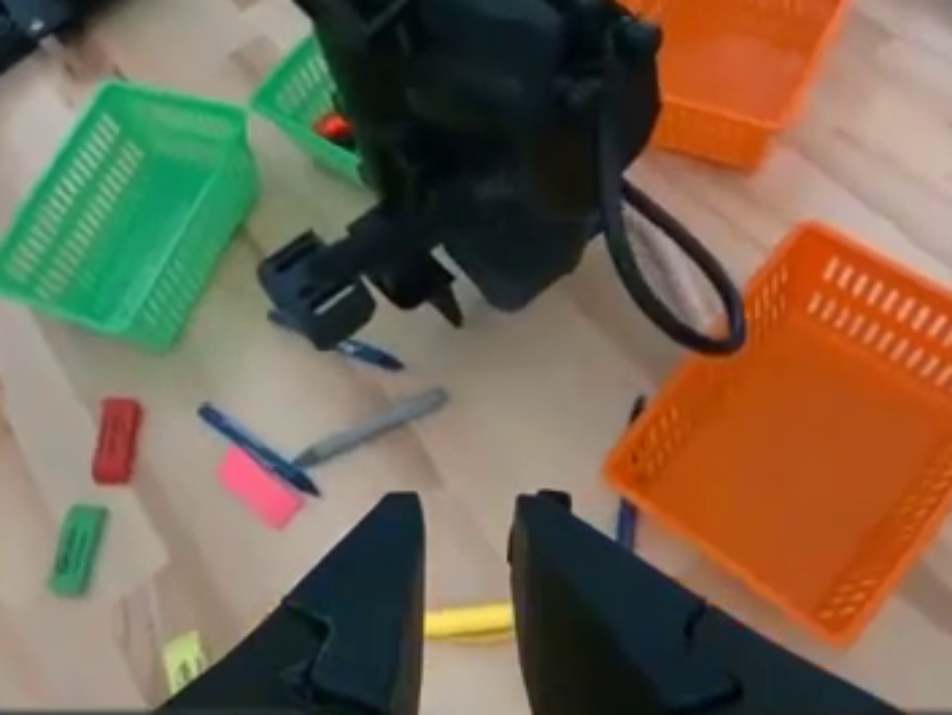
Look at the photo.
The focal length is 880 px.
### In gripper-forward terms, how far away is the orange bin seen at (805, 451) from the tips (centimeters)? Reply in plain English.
The remaining forward travel before the fingers are even with the orange bin seen at (805, 451) is 26.8 cm.

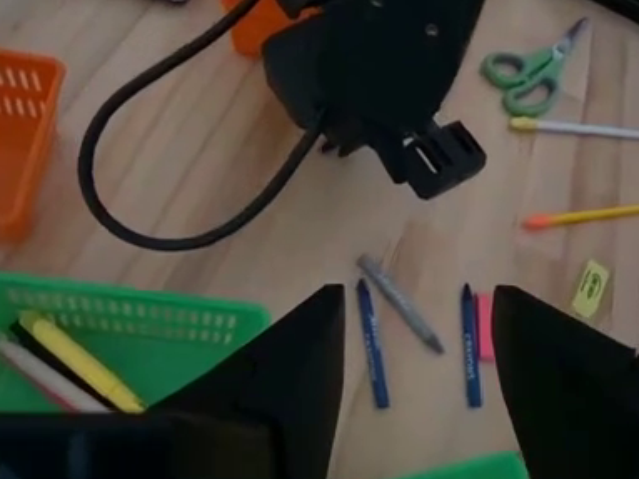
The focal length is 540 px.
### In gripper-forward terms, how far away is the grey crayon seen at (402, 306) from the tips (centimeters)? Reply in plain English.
The remaining forward travel before the fingers are even with the grey crayon seen at (402, 306) is 24.3 cm.

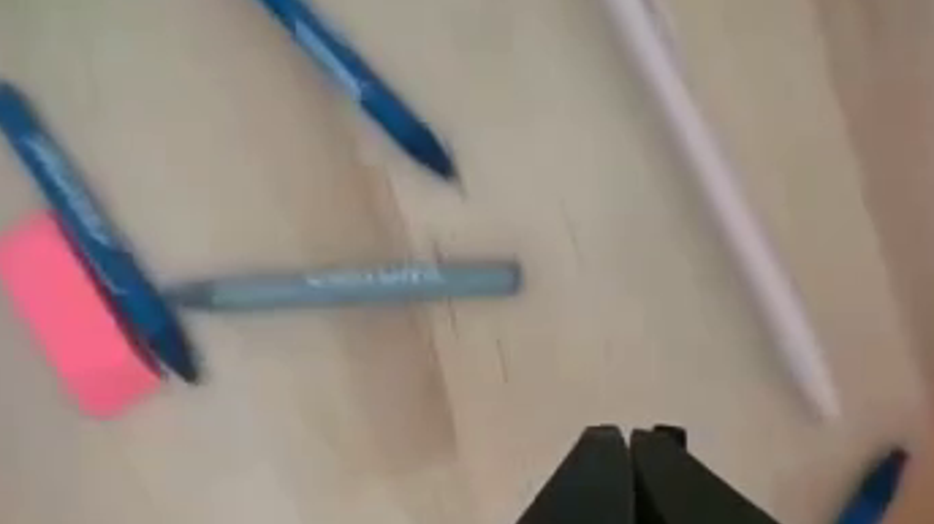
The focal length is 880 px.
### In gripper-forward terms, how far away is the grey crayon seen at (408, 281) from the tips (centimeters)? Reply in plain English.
The remaining forward travel before the fingers are even with the grey crayon seen at (408, 281) is 10.5 cm.

